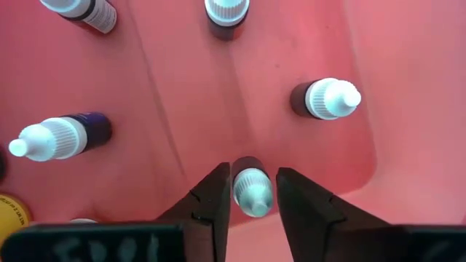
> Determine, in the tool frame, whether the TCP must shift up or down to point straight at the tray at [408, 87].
Up.
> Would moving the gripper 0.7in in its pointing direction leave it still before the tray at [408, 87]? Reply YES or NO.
YES.
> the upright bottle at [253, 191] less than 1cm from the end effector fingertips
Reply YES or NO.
NO.
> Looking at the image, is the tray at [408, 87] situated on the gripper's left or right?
Right.
